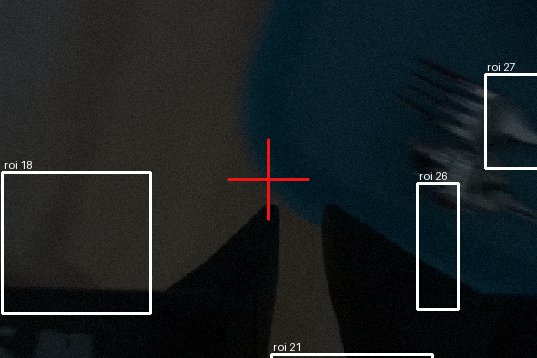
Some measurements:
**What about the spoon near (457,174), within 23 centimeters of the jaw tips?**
yep

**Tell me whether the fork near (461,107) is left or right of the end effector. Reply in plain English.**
To bring the tool in line with the fork near (461,107), nudge it right.

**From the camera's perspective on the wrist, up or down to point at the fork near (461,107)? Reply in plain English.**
To face the fork near (461,107) head-on, the arm should shift in its camera frame up.

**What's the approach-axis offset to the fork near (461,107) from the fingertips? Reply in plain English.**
The approach-axis offset between the TCP and the fork near (461,107) is 9.1 centimeters.

